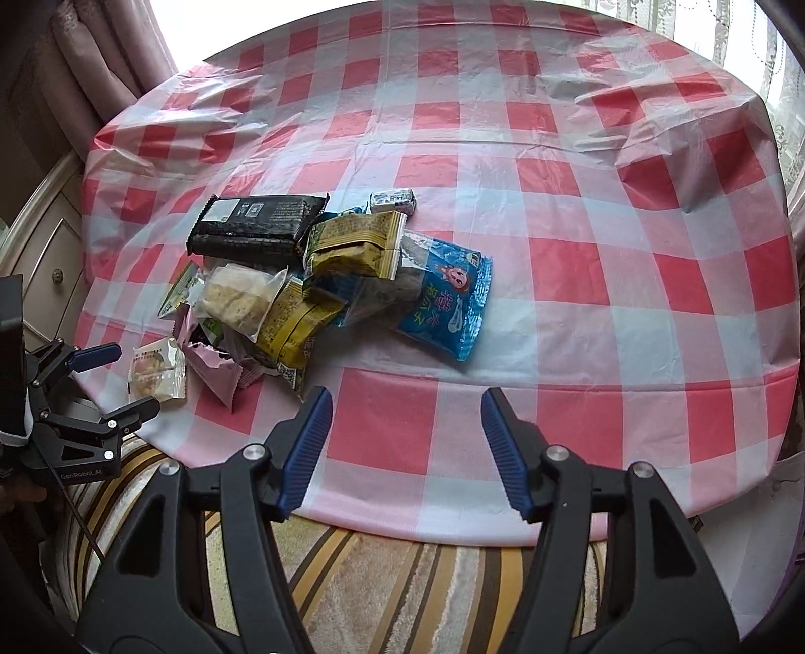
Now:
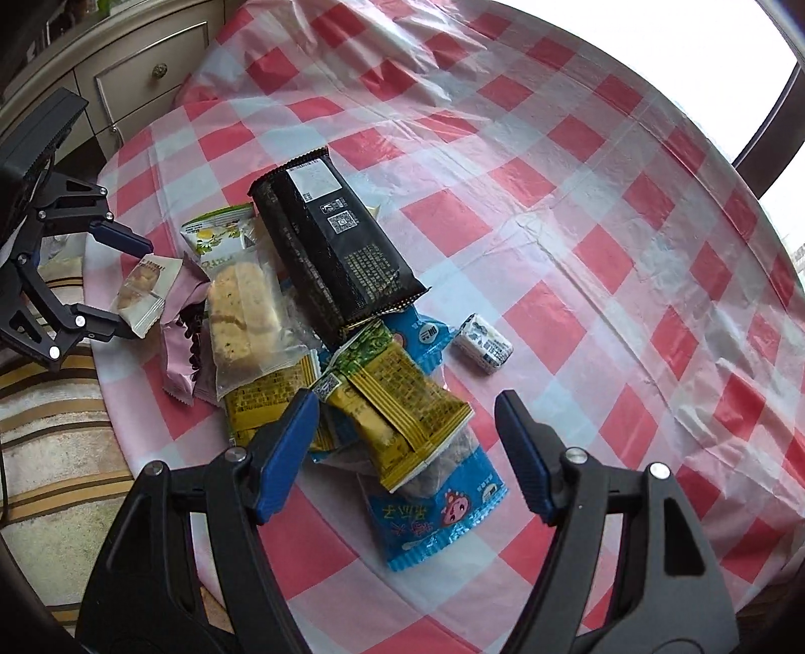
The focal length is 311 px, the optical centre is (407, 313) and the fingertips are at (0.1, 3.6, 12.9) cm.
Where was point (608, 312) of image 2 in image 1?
[464, 137]
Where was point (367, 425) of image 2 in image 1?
[342, 254]
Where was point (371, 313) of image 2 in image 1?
[306, 227]
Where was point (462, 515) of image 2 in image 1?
[467, 279]
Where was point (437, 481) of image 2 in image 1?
[420, 262]
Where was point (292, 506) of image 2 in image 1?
[358, 385]
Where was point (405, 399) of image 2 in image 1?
[353, 229]
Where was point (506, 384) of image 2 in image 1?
[428, 210]
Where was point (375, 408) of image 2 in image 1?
[340, 245]
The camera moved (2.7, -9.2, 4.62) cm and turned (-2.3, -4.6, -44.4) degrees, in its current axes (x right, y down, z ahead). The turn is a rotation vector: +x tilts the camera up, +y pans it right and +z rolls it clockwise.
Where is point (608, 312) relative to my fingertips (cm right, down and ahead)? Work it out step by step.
Match in image 1: (464, 137)
Lens distortion: too large to triangulate
Estimated depth: about 22.4 cm
Right of the camera: about 17.0 cm
Down from the camera: about -0.1 cm
From the fingertips = (right, down, depth) - fingertips = (17.0, -0.1, 22.4) - (0.1, 3.6, 12.9) = (16.9, -3.7, 9.5) cm
Would the fingertips close on that exact spot? no
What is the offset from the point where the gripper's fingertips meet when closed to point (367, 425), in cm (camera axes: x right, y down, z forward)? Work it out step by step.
Match in image 1: (342, 254)
Lens distortion: small
Corrected for the turn = (342, 254) rotated by (2.3, 4.6, 44.4) degrees = (429, 223)
Shift in y = 223 - 425 = -202 px
Pixels from centre = 223 - 313 = -90 px
Depth = (focal length * move down - pixels from centre * move ahead) / shift = (311 * (-9.2) - (-90) * 4.62) / (-202) = (-2861.2 - (-415.8)) / (-202) = -2445.4 / (-202) = 12.1 cm
Right of the camera: about -1.7 cm
Down from the camera: about 4.6 cm
From the fingertips = (right, down, depth) - fingertips = (-1.7, 4.6, 12.1) - (0.1, 3.6, 12.9) = (-1.8, 1.0, -0.8) cm
Would the fingertips close on that exact spot? yes
